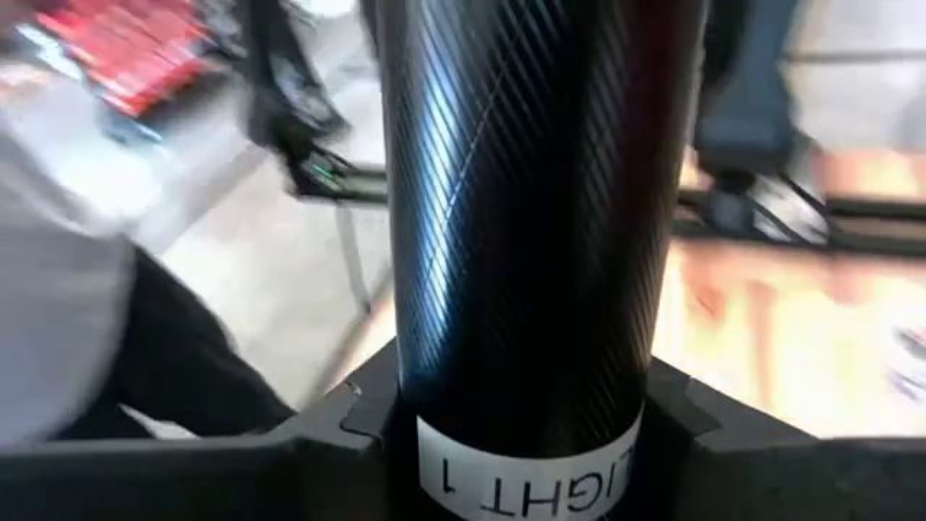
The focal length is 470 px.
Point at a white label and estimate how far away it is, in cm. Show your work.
Pixel: (489, 486)
Edges: (420, 472), (630, 464)
Size in the image = sqrt((630 - 420)**2 + (472 - 464)**2) = 210 px
Real size ~ 3.0 cm
Depth = focal length * real size / size in the image = 470 * 3.0 / 210 = 6.7 cm
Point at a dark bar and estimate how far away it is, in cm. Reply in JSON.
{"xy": [538, 89], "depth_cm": 4.7}
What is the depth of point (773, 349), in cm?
42.5
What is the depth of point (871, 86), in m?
1.721
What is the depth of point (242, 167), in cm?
260.4
